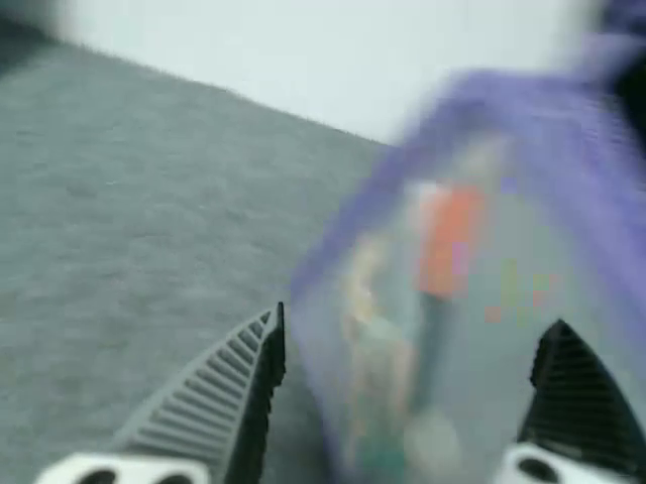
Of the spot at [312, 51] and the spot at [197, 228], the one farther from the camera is the spot at [312, 51].
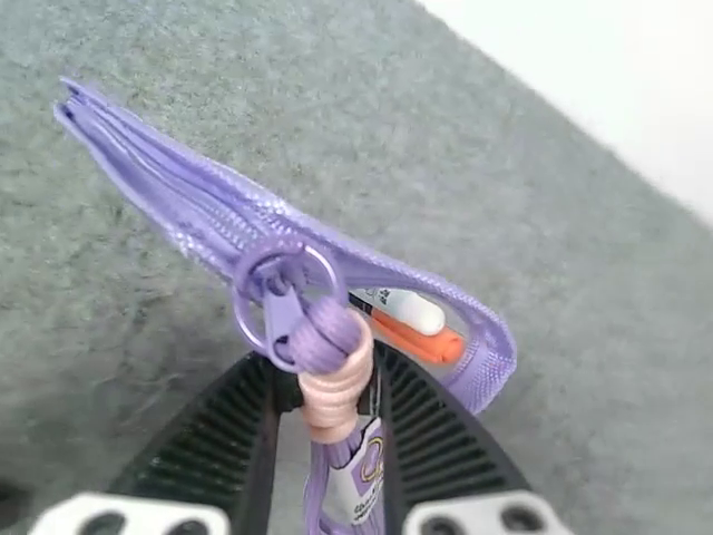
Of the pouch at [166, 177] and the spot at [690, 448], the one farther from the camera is the spot at [690, 448].
